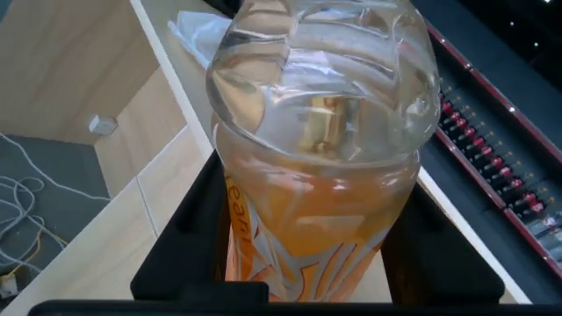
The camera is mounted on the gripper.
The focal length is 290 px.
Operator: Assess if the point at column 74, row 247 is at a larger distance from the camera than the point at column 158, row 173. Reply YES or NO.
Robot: YES.
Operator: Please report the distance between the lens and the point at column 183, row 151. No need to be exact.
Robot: Around 38 centimeters.
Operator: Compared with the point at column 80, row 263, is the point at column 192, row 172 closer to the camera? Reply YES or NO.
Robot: YES.
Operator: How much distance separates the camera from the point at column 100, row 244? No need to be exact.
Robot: Estimated at 49 centimeters.
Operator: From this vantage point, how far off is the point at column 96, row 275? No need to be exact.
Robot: Around 49 centimeters.
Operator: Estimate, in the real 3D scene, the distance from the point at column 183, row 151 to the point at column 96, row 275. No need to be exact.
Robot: Estimated: 31 centimeters.
